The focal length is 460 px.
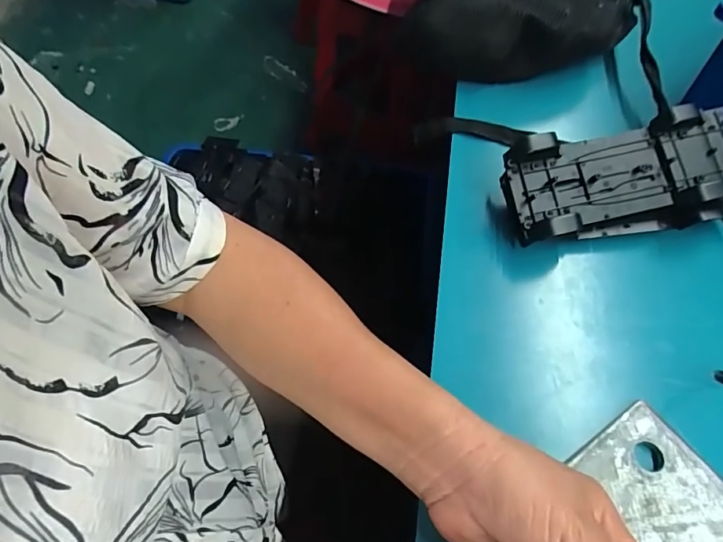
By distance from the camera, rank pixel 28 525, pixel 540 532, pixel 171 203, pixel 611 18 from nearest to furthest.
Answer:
pixel 28 525 → pixel 540 532 → pixel 171 203 → pixel 611 18

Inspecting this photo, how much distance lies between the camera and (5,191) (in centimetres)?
18.0

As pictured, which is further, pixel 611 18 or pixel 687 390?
pixel 611 18

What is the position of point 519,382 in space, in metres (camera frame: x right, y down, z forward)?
(0.112, 0.081, 0.328)

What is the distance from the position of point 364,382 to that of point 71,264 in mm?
156

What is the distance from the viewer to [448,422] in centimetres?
24.1

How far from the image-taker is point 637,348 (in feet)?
1.144

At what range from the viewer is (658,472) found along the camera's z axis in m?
0.289

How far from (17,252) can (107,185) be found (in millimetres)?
58

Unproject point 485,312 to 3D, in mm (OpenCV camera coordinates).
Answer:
(96, 33, 361)

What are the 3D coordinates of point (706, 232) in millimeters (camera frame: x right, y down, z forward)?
(293, -32, 399)

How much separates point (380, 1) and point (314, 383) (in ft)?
3.163

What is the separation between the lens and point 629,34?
529 millimetres

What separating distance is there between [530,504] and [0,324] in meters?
0.242

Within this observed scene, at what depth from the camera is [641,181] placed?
1.277 ft

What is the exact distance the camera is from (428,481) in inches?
9.45

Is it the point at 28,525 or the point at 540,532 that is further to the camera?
the point at 540,532

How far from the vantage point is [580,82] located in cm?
53.8

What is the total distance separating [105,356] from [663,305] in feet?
1.291

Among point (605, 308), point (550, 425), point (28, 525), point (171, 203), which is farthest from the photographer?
point (605, 308)

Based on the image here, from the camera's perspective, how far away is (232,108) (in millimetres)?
1681

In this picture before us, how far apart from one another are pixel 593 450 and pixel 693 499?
0.061 meters
